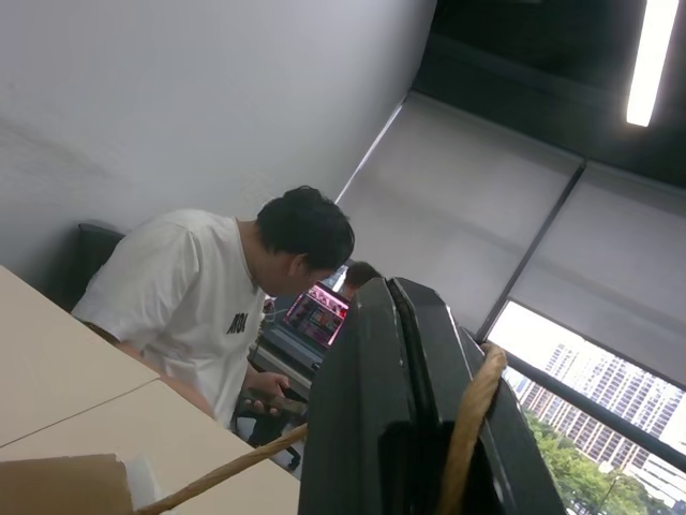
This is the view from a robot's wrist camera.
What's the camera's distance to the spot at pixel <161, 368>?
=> It's 84.4 cm away.
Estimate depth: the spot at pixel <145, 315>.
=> Estimated at 74.7 cm.
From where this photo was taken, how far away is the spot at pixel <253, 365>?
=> The depth is 118.8 cm.
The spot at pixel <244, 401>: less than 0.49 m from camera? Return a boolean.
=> False
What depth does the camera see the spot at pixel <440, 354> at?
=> About 6.7 cm.
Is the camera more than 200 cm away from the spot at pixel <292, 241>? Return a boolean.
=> False
